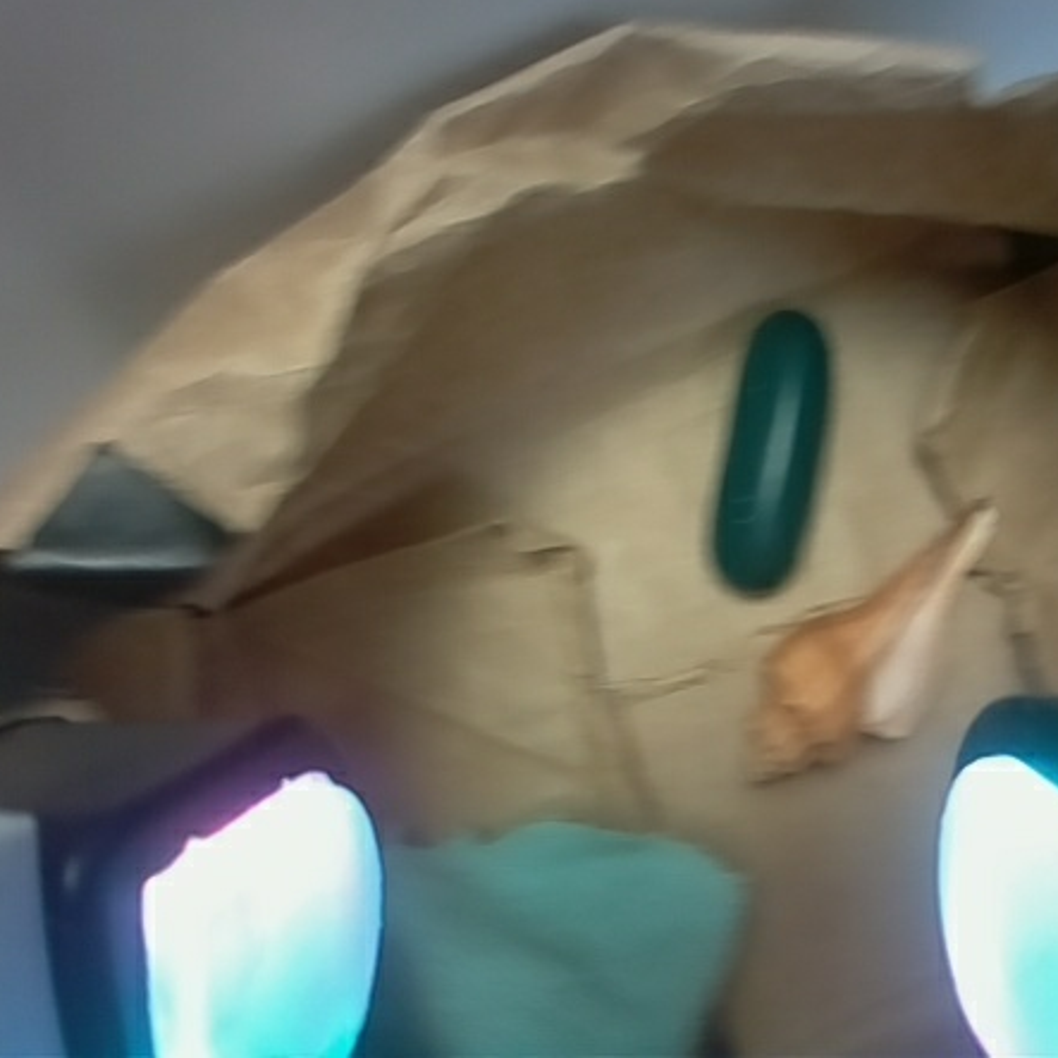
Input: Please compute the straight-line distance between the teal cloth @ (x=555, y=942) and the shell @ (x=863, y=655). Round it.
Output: about 0.09 meters
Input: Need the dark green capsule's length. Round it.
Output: about 0.07 meters
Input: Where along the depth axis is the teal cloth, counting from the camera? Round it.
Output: about 0.16 meters
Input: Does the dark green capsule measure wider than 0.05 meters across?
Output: no
